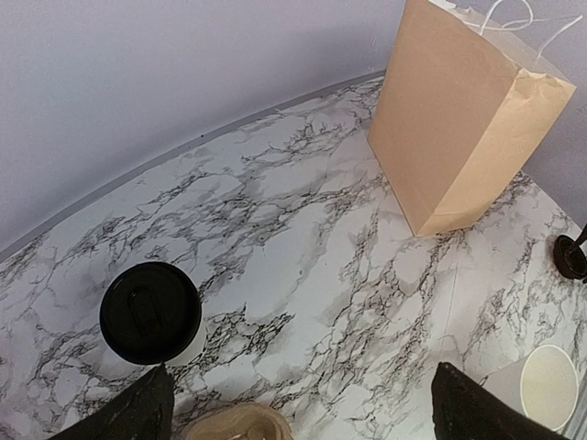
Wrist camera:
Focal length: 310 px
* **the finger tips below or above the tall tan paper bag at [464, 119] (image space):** below
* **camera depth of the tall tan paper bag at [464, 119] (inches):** 11.1
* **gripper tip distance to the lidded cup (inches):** 6.6
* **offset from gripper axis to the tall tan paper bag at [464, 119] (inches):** 6.8 to the right; 2.8 up
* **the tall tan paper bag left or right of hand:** right
